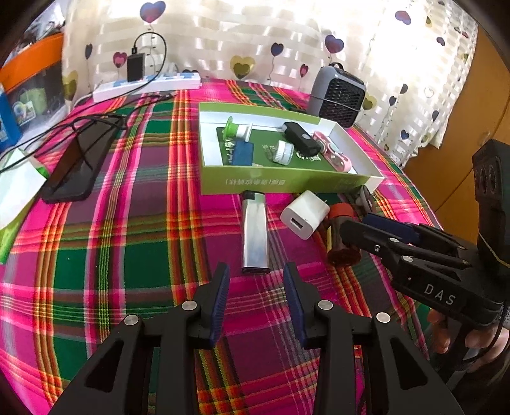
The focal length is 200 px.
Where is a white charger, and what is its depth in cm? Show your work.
Position in the image: (304, 214)
Opposite edges: (291, 202), (318, 225)
Span in the image = sqrt((318 - 291)^2 + (225 - 202)^2) = 35 px
Actual span ≈ 3.2 cm
Distance from the camera = focal length * actual span / span in the image = 200 * 3.2 / 35 = 18.3 cm
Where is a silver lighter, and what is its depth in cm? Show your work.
Position in the image: (253, 232)
Opposite edges: (242, 232), (268, 231)
Span in the image = sqrt((268 - 242)^2 + (232 - 231)^2) = 26 px
Actual span ≈ 2.1 cm
Distance from the camera = focal length * actual span / span in the image = 200 * 2.1 / 26 = 16.2 cm
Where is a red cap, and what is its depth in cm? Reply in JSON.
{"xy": [341, 210], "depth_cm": 17.6}
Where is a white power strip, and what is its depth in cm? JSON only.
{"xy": [175, 83], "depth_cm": 32.6}
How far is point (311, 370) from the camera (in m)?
0.107
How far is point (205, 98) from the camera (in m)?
0.327
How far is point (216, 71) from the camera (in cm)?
42.2
